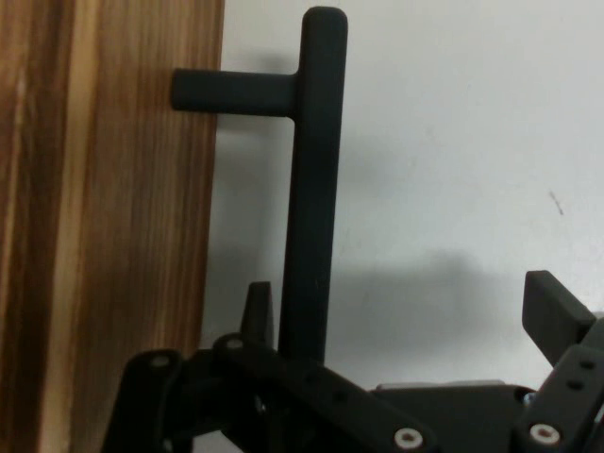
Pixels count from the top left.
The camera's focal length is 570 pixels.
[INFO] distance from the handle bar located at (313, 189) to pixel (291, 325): 1.7 inches
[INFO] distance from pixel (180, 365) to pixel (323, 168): 3.0 inches
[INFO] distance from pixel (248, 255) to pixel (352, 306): 1.9 inches
